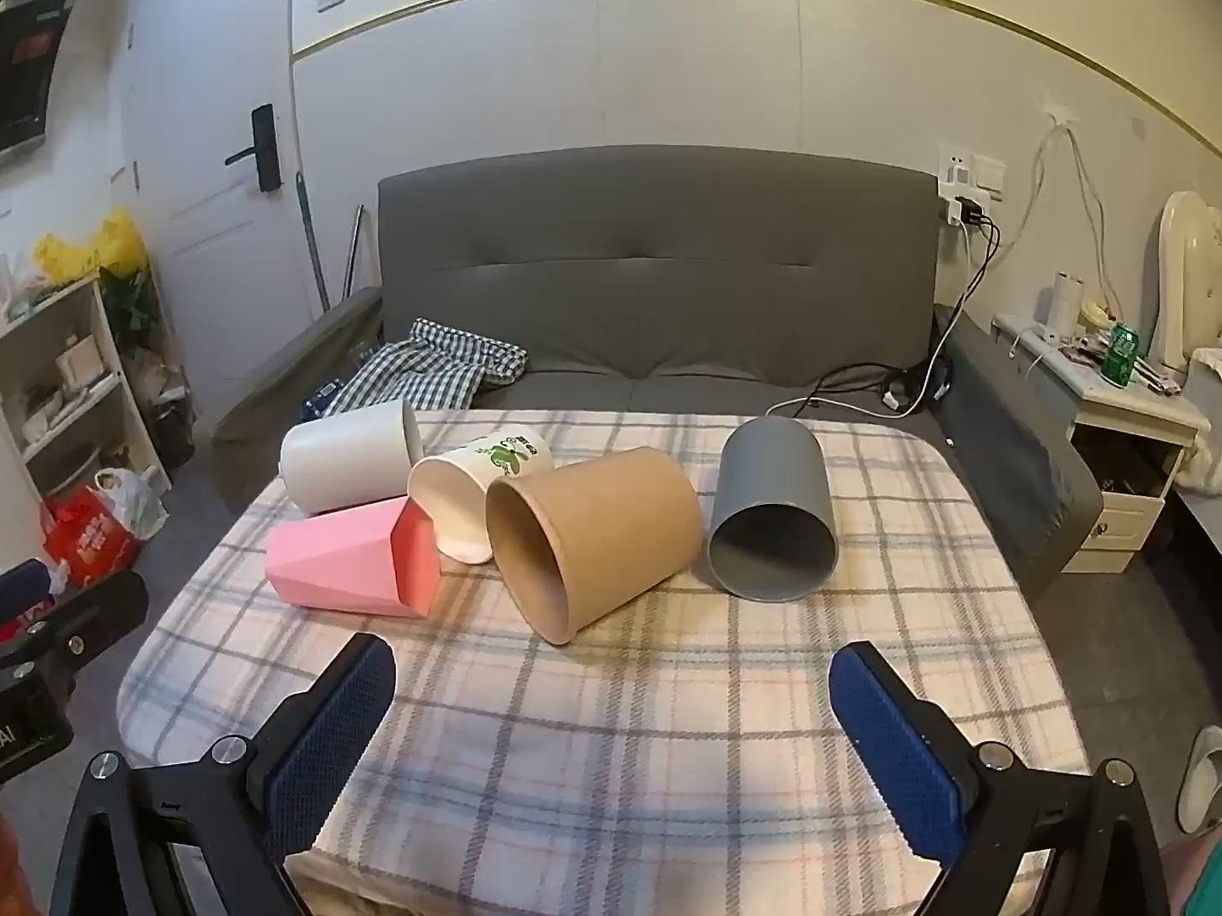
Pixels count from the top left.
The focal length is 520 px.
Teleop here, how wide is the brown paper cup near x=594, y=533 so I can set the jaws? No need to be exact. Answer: 7 cm
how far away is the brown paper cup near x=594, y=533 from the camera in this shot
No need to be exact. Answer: 23 cm
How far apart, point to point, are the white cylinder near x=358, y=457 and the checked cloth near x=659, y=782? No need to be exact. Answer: 28 cm
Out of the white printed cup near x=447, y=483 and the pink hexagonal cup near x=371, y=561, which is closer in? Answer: The pink hexagonal cup
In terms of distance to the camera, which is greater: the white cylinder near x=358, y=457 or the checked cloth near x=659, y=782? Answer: The white cylinder
